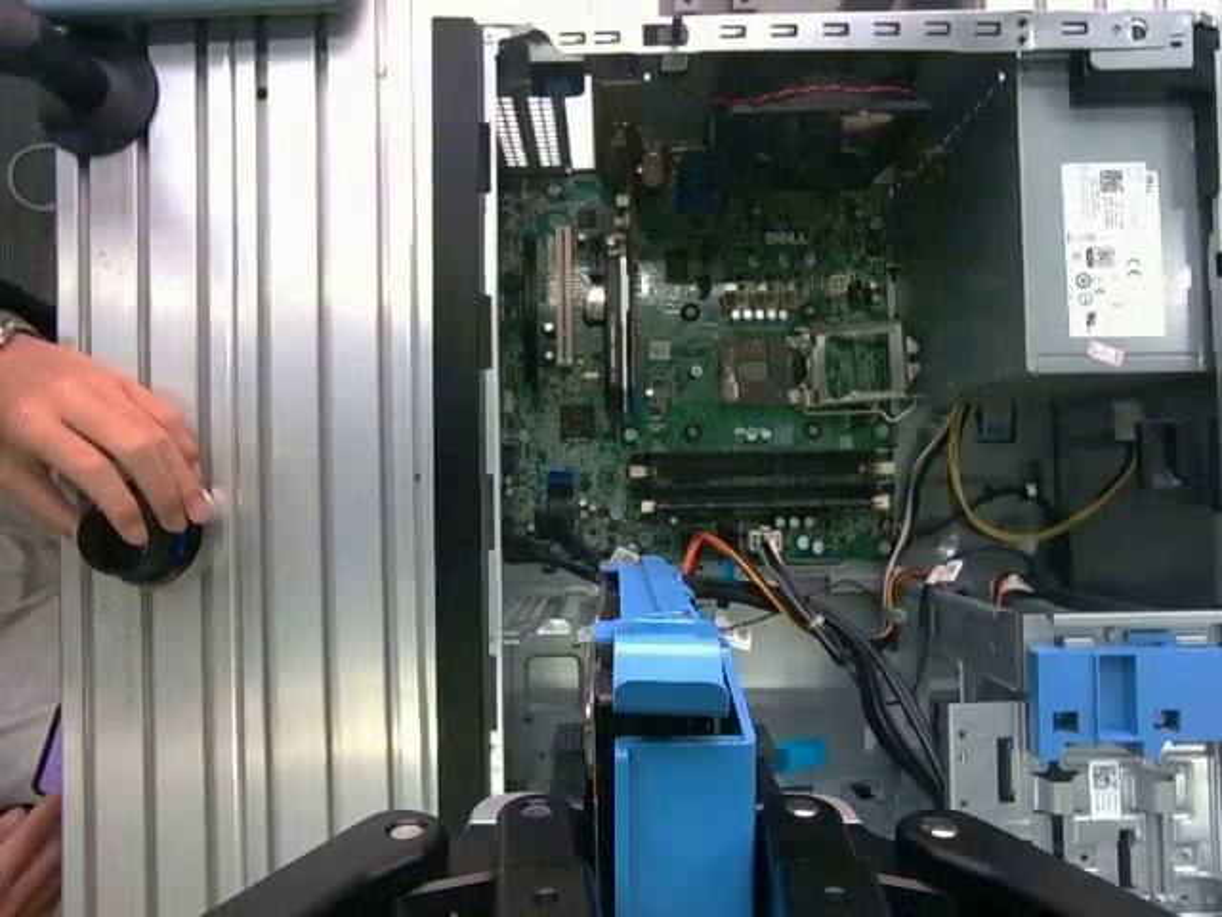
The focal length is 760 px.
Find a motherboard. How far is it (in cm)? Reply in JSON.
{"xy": [707, 358], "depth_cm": 47.2}
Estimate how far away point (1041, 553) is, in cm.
46.7
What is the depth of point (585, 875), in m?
0.10
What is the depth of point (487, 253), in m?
0.32
